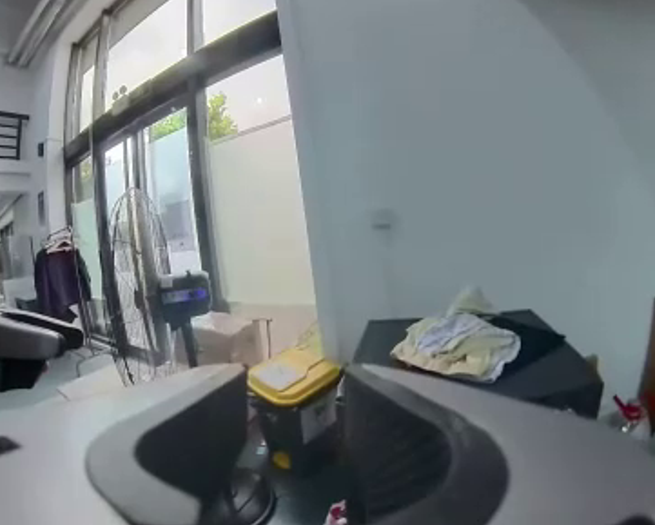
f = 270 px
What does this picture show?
It shows a room with tall windows, a large standing fan, a bin and a pile of cloth on a dark surface, seen past the gripper at the bottom of the view.
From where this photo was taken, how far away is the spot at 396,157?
1.18 m
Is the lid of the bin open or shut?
The bin's lid is shut.
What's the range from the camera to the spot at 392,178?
1.21 m
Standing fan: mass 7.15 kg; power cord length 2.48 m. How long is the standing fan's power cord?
The standing fan's power cord is 2.48 m long.
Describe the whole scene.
The view is of an indoor space with a plain pale wall on the right and tall dark-framed windows on the left. A large standing fan is in front of the windows, with dark clothing hanging behind it. Near the middle is a black bin with a yellow lid, and to its right some crumpled cloth lies on a dark surface.
